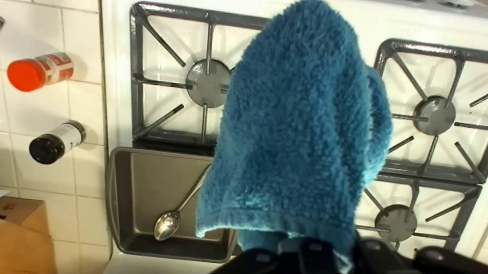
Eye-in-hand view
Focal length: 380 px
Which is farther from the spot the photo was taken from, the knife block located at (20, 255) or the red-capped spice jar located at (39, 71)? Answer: The knife block.
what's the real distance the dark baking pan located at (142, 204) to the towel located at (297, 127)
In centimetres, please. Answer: 63.4 cm.
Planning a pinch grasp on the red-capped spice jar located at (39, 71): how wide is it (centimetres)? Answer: 4.6 cm.
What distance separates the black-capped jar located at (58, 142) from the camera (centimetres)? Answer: 59.2 cm.
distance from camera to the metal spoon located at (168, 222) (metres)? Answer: 0.724 m.
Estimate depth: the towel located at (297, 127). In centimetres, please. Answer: 13.7 cm.
